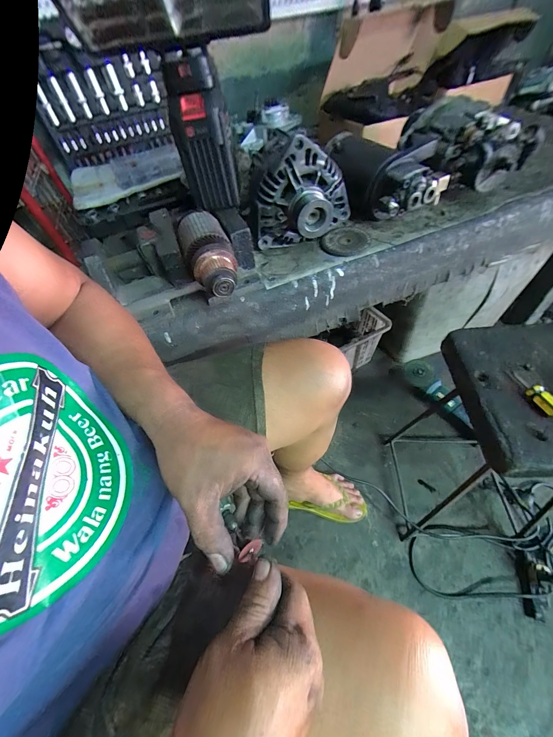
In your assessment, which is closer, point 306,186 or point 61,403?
point 61,403

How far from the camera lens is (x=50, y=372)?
24.9cm

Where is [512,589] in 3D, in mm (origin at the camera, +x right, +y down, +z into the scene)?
(530, 495, 667)

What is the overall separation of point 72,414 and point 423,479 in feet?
2.83

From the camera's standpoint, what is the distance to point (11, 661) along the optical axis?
0.17m

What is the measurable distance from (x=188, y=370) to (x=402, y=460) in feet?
2.33

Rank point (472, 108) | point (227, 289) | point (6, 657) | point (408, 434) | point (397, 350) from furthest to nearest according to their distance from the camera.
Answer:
point (397, 350) → point (408, 434) → point (472, 108) → point (227, 289) → point (6, 657)

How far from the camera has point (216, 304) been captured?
0.49 m

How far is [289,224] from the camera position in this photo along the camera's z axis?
0.52 m

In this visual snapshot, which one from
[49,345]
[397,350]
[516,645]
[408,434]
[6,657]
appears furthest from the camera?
[397,350]

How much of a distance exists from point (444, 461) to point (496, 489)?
0.434ft

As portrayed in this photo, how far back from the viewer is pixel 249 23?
321mm

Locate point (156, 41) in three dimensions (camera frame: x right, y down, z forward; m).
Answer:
(-0.140, -0.382, 0.347)

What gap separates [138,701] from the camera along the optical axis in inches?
10.24

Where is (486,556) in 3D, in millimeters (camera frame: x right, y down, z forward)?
(501, 448, 710)

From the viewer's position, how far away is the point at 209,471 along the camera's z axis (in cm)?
24.7

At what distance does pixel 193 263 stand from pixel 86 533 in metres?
0.34

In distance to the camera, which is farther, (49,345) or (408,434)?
(408,434)

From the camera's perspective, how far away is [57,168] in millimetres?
782

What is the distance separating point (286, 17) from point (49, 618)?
120.1cm

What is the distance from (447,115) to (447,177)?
0.14 m

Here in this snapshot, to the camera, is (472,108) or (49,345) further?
(472,108)

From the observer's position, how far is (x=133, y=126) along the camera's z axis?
2.465 feet
